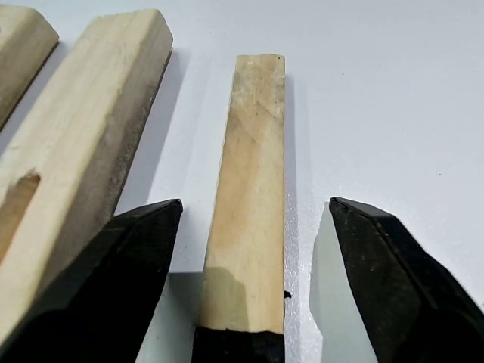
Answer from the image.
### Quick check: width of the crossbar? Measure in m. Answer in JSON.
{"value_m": 0.026}

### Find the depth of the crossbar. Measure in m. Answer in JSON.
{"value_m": 0.090}

